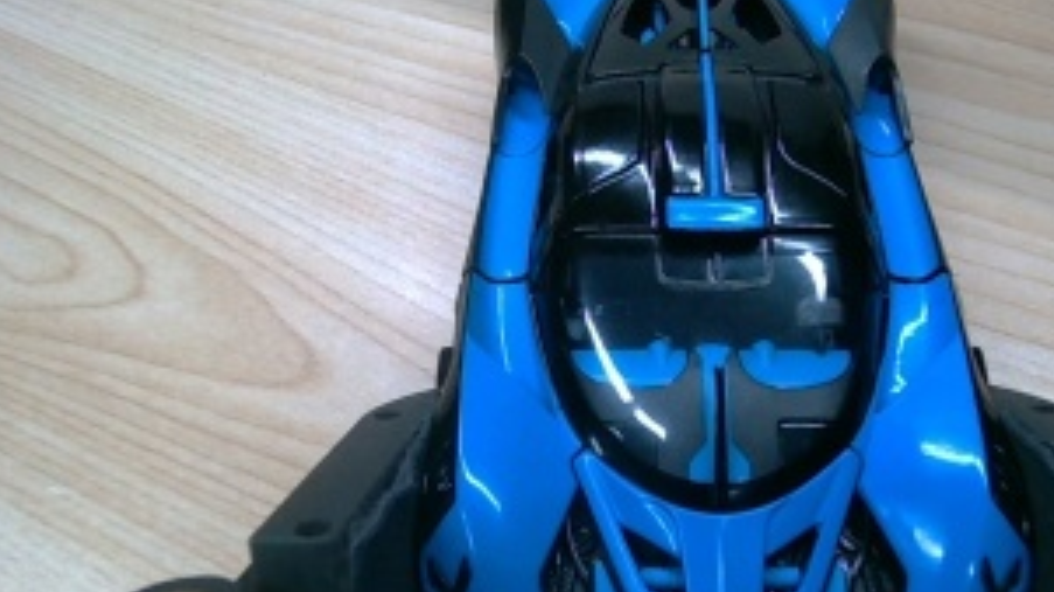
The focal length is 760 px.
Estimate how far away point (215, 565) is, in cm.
10.4
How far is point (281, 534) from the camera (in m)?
0.061
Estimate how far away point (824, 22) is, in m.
0.101
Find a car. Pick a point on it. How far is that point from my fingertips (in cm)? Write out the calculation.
Where the fingertips would meet: at (703, 425), depth: about 11.2 cm
Car: at (723, 558), depth: about 7.0 cm
Ahead = object depth - fingertip depth = 7.0 - 11.2 = -4.2 cm
Right of the fingertips: about -0.1 cm
Down from the fingertips: about 1.0 cm
Straight-line distance = sqrt(ahead^2 + right^2 + down^2) = sqrt((-4.2)^2 + (-0.1)^2 + 1.0^2) = 4.3 cm
